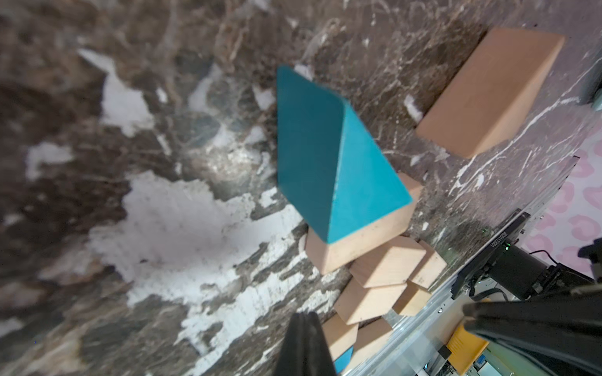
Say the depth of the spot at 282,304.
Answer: Its depth is about 13.9 cm.
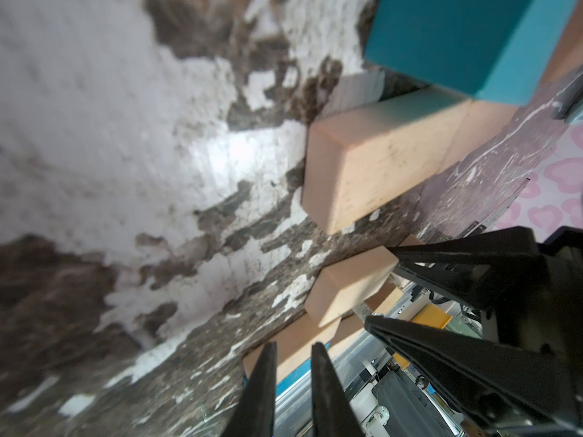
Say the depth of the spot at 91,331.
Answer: Its depth is about 6.1 cm.
